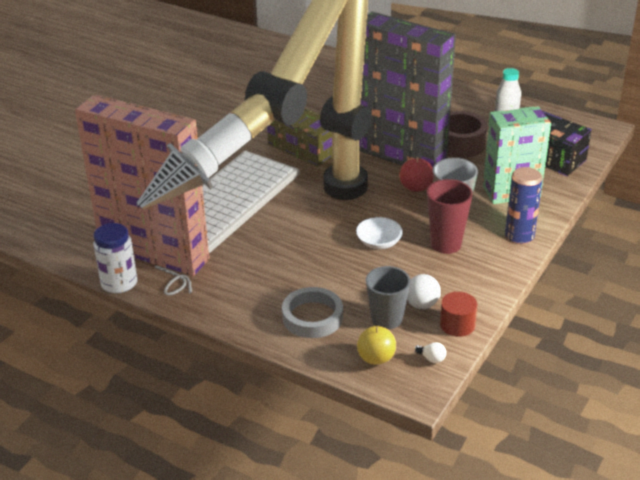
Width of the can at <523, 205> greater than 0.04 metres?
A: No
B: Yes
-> B
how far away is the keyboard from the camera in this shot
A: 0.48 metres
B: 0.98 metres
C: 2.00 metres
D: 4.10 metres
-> C
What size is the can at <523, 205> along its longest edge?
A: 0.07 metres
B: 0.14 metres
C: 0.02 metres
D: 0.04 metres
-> B
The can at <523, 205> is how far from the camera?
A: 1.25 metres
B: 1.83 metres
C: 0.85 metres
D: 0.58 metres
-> B
